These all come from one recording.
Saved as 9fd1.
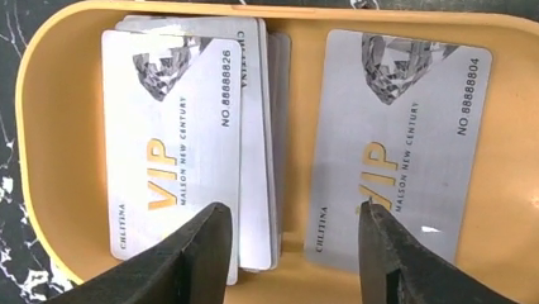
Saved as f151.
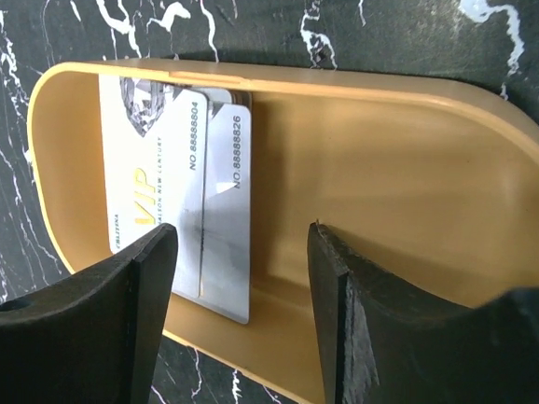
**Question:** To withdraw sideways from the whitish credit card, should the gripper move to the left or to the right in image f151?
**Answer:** right

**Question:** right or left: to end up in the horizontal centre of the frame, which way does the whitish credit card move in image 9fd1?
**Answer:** left

